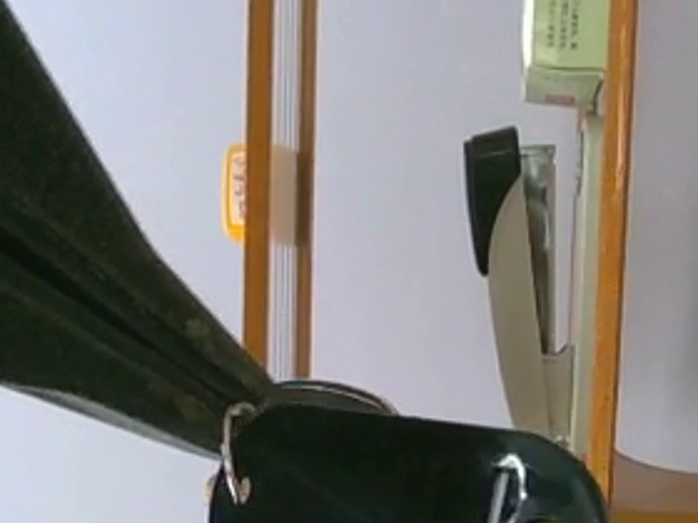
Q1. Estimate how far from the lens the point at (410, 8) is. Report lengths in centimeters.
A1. 57.6 cm

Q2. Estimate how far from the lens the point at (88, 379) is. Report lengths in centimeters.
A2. 10.5 cm

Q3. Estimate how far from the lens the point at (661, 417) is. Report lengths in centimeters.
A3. 53.2 cm

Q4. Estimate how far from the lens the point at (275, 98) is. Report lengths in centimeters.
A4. 38.2 cm

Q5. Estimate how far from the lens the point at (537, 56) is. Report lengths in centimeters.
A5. 40.5 cm

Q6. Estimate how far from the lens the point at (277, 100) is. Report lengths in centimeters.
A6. 38.7 cm

